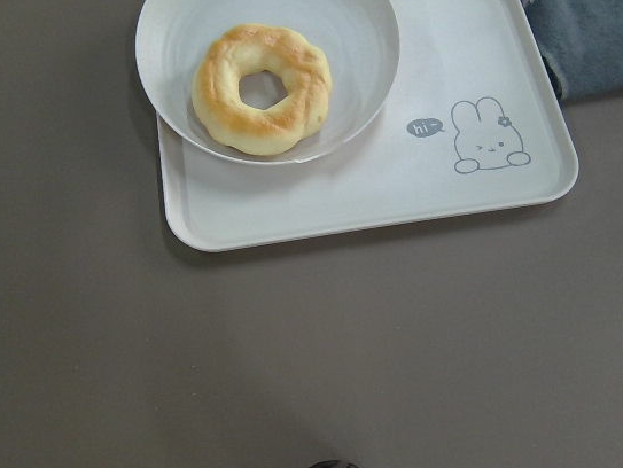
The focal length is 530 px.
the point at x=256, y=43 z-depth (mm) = 398
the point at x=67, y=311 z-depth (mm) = 360
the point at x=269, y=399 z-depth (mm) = 346
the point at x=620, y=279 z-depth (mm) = 384
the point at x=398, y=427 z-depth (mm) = 344
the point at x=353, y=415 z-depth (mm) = 345
